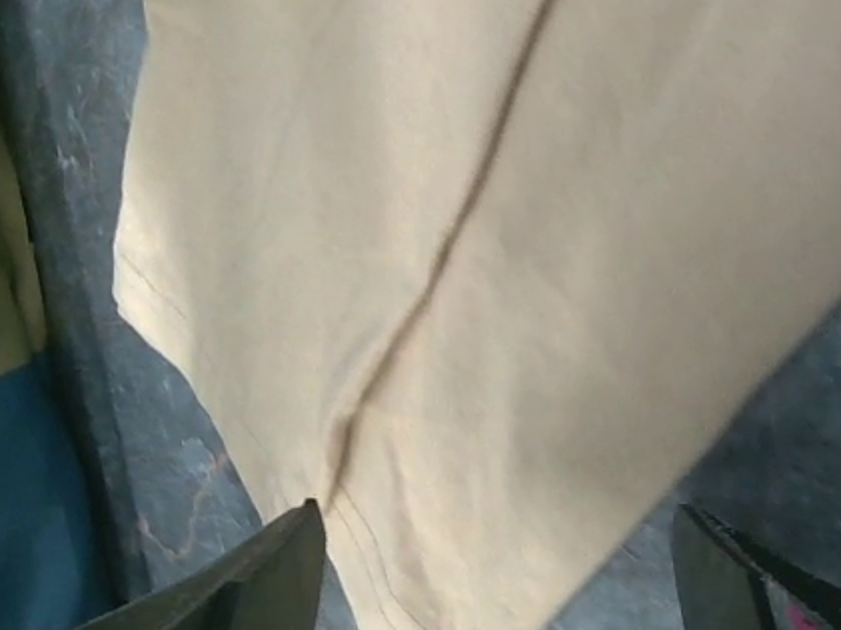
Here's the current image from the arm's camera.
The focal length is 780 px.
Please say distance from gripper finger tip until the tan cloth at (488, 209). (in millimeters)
68
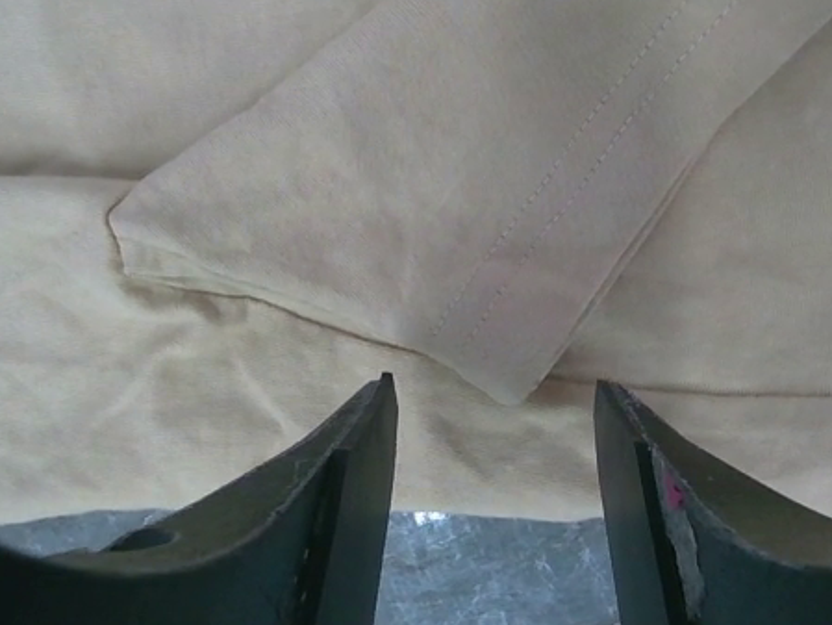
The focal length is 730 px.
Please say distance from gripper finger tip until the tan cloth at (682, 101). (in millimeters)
75
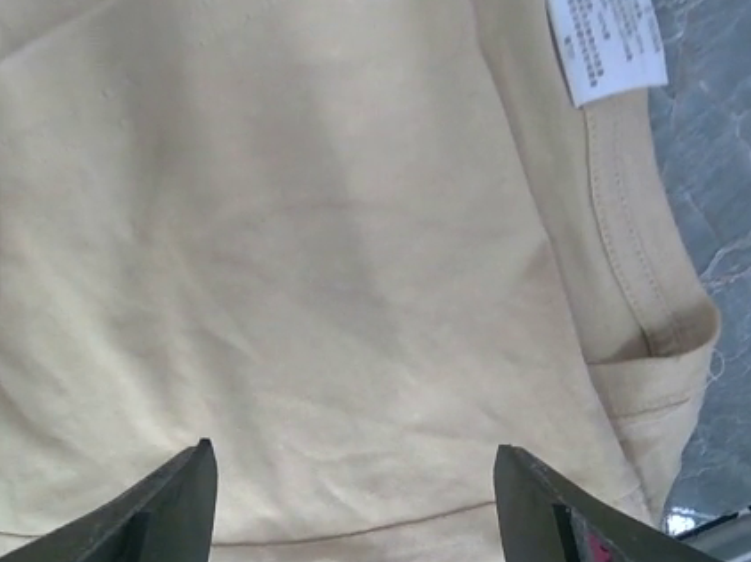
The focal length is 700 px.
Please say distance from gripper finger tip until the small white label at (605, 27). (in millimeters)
134
